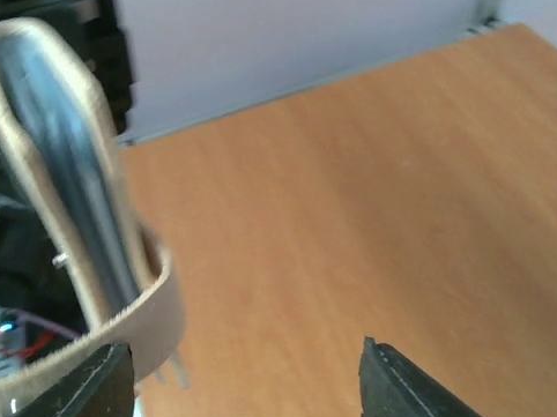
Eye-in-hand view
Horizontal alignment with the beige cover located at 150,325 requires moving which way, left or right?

left

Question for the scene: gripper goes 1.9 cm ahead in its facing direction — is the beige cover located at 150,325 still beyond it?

No.

